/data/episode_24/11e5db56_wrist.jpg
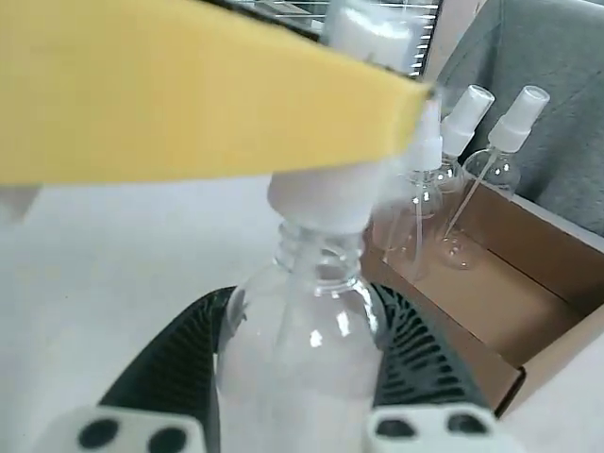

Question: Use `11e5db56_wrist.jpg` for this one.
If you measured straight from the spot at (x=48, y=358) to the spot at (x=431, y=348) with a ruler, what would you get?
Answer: 0.245 m

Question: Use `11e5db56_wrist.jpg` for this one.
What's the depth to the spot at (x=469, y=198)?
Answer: 0.357 m

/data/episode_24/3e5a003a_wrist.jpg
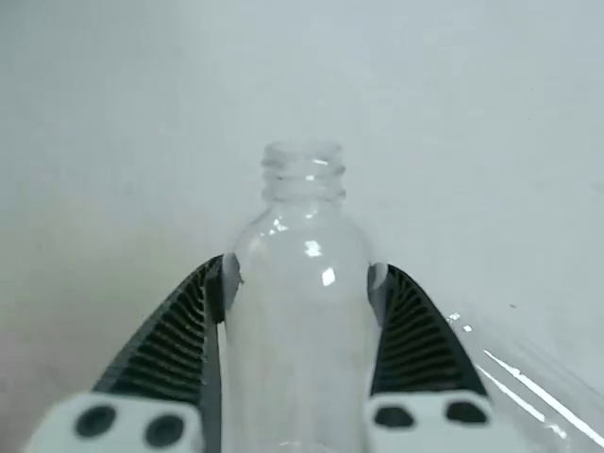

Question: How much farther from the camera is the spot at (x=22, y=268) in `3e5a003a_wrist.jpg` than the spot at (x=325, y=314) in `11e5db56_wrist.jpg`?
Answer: 0.148 m

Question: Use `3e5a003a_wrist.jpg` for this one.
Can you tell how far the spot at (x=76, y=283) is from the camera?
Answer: 0.245 m

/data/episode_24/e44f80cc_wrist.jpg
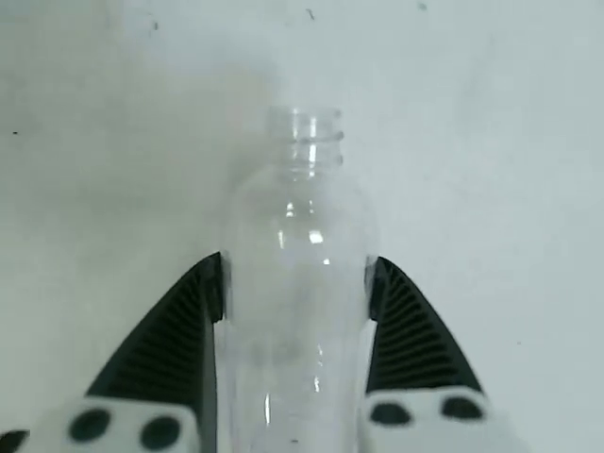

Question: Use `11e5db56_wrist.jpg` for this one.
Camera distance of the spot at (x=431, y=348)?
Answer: 0.097 m

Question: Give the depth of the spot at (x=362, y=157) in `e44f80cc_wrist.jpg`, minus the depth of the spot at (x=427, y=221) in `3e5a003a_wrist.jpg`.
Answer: -0.107 m

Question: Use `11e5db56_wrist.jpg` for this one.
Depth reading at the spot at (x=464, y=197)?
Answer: 0.357 m

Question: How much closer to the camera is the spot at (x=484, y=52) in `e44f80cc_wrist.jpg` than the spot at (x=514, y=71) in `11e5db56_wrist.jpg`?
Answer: 0.341 m

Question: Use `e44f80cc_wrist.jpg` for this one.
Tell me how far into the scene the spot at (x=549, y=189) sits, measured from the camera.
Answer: 0.155 m

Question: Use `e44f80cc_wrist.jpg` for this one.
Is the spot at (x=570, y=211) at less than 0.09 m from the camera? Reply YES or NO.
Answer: NO

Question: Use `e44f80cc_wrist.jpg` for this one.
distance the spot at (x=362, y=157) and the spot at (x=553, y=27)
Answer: 0.071 m

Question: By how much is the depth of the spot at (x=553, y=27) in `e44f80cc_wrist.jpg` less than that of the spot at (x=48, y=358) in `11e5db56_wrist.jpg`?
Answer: 0.121 m

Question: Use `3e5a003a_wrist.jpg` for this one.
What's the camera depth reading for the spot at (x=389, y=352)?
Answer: 0.097 m

